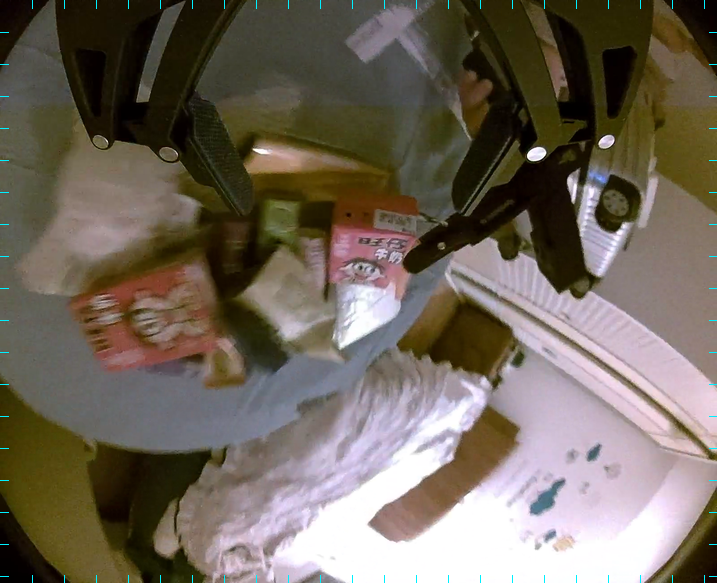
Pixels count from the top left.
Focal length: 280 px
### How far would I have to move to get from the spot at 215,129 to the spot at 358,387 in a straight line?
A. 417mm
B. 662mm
B

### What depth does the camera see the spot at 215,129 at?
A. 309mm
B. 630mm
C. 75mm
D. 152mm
C

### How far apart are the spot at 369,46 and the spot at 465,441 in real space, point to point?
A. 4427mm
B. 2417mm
B

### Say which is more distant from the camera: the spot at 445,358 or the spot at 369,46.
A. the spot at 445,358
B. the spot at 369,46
A

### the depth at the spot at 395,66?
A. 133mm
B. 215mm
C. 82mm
B

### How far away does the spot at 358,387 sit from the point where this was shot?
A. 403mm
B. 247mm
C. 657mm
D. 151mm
C

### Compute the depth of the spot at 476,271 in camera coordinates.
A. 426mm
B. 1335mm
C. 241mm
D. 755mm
B

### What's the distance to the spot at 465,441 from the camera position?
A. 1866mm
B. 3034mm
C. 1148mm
A

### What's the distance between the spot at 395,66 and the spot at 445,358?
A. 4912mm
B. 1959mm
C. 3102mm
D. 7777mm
B

